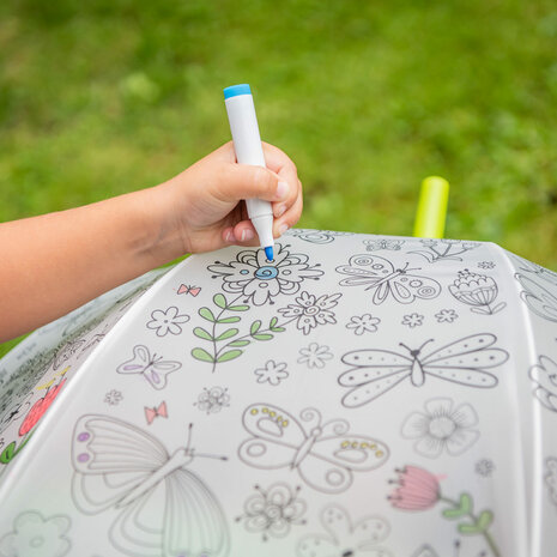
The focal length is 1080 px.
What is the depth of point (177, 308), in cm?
66.0
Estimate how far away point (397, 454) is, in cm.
56.2
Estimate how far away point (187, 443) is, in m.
0.583
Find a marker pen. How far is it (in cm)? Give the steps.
Pixel: (249, 156)
Edges: (236, 85), (270, 260)
Size in pixels = √((270 - 236)² + (260 - 85)²) = 178 px
Physical size ≈ 11.5 cm
Distance from the camera = focal length · physical size / size in pixels = 1080 · 11.5 / 178 = 69.8 cm
